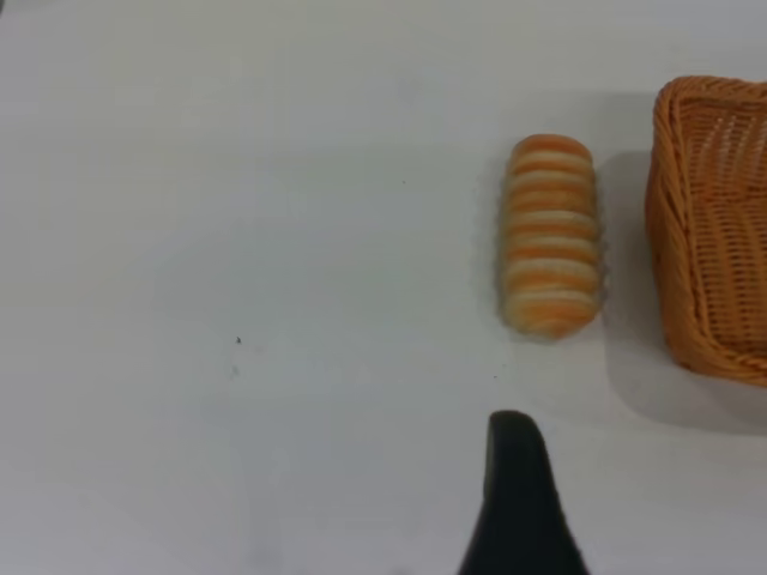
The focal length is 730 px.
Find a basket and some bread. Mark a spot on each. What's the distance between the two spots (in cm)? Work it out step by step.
Basket: at (713, 228), depth ≈ 49.5 cm
Bread: at (550, 234), depth ≈ 47.2 cm
Offset in the image plane ≈ 11.3 cm
Depth offset = 49.5 - 47.2 = 2.3 cm
Total distance = √(offset in the image plane² + depth offset²) = √(11.3² + 2.3²) = 11.5 cm
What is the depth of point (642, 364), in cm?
47.7
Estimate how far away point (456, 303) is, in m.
0.49
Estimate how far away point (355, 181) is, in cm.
52.0
